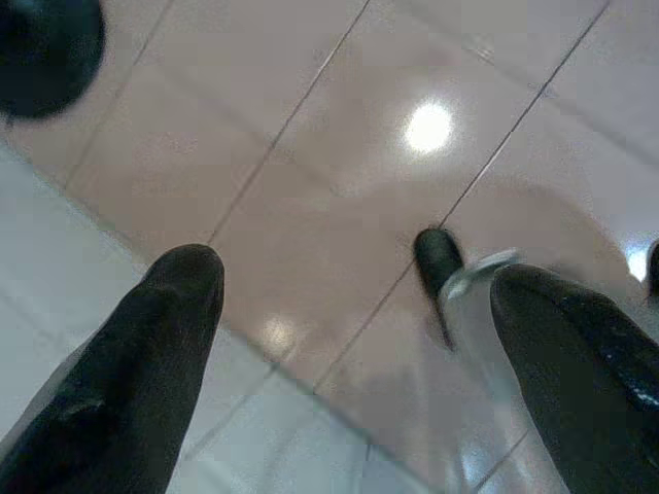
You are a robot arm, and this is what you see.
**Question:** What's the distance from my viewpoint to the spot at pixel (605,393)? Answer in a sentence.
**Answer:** I'd say 6 cm.

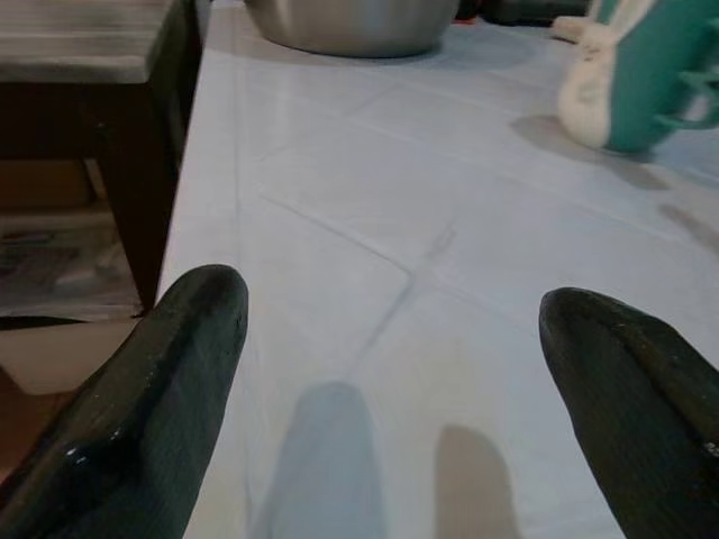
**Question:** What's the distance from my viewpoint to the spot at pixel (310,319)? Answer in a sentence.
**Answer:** I'd say 16 cm.

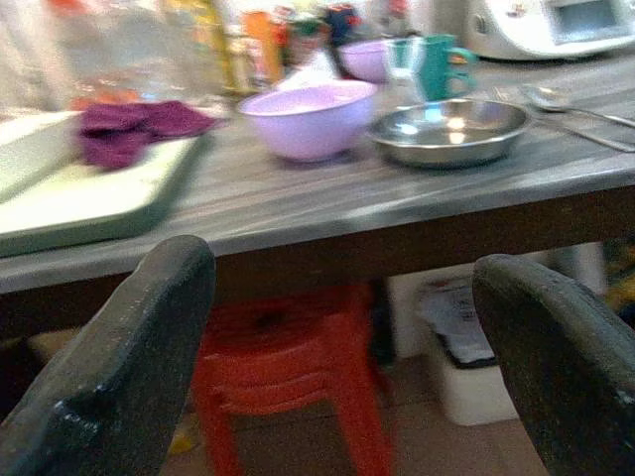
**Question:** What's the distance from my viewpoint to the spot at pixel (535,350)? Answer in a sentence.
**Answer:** I'd say 8 cm.

